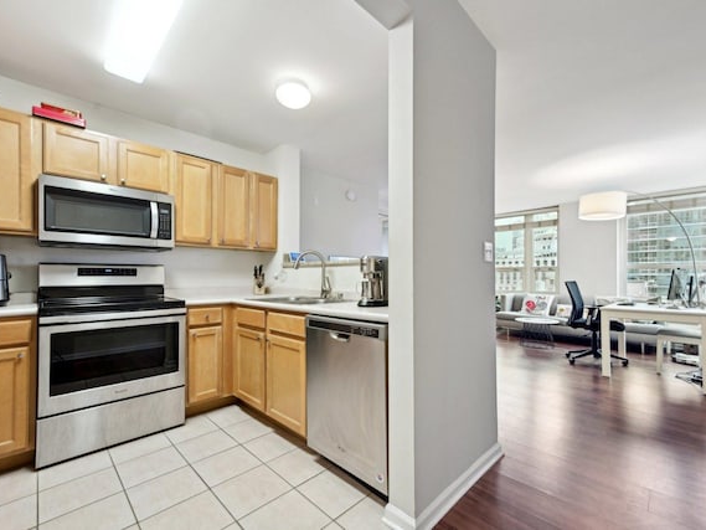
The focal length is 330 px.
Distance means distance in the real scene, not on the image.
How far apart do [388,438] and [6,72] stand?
3275mm

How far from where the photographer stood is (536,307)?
5.74 metres

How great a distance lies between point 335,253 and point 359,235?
0.59m

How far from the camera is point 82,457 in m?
1.89

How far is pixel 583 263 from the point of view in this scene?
5905 mm

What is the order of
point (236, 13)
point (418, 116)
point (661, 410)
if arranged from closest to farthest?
point (418, 116) → point (236, 13) → point (661, 410)

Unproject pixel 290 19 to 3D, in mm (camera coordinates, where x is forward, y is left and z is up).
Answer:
(1783, 332, 1315)

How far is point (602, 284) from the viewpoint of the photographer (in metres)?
5.72

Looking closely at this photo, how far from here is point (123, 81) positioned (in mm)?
2313

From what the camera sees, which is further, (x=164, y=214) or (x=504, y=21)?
(x=164, y=214)

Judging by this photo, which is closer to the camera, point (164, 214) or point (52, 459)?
point (52, 459)

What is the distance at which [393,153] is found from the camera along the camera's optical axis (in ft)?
4.64

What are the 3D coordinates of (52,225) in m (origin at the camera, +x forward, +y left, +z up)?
(2.08, 1.90, 0.25)

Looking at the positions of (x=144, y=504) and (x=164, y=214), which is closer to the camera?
(x=144, y=504)

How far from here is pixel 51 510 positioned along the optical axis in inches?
57.6

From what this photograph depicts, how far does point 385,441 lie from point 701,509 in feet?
4.73

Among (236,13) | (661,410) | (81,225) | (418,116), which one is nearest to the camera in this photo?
(418,116)

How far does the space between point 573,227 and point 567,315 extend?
1.70 metres

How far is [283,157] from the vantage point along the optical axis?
3499mm

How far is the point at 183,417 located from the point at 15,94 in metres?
2.51

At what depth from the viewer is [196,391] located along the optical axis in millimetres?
2405

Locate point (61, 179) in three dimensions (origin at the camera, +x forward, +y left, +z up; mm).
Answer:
(2101, 1857, 545)

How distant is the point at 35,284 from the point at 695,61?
15.0ft
